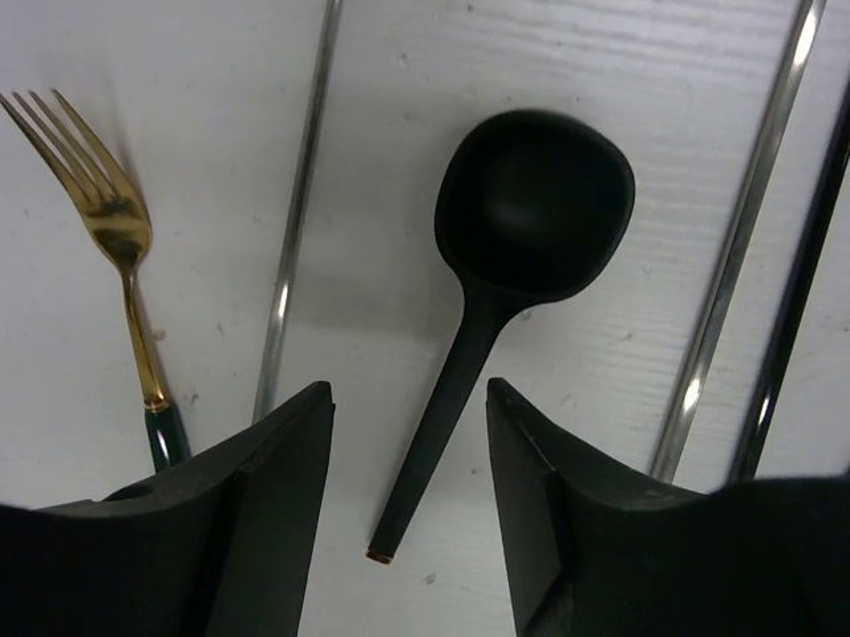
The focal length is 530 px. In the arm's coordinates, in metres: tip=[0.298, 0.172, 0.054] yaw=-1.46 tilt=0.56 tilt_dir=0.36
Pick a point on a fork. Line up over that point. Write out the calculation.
Fork: pixel (110, 206)
Going straight down, the gripper lands at: (424, 353)
Offset right in the picture ≈ -0.100 m
Offset up in the picture ≈ 0.049 m
Picture right, in the arm's axes = (cos(yaw), sin(yaw)) = (cos(-1.46), sin(-1.46)) = (0.111, -0.994)
Picture up, in the arm's axes = (-sin(yaw), cos(yaw)) = (0.994, 0.111)
Move = offset right × picture right + offset up × picture up = -0.100 × (0.111, -0.994) + 0.049 × (0.994, 0.111) = (0.038, 0.105) m
Goal = tip + move = (0.298, 0.172) + (0.038, 0.105) = (0.336, 0.277) m
Distance to move = √(0.038² + 0.105²) = 0.112 m
Already lined up (within 0.02 m)? 0.112 ≥ 0.02, so no
